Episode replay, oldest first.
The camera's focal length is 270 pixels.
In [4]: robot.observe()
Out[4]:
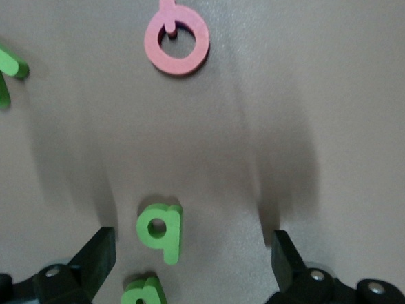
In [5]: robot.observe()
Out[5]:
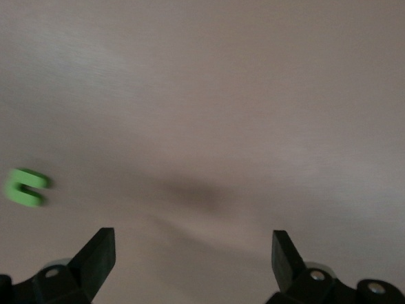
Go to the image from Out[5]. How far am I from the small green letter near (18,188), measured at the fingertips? 140 millimetres from the fingertips.
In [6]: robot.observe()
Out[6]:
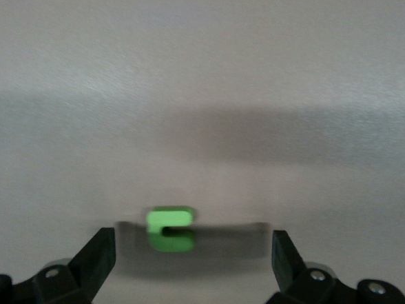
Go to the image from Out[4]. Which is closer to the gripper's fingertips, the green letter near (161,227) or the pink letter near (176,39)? The green letter, it's closer.
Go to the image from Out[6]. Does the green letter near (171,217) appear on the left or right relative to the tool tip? Left!
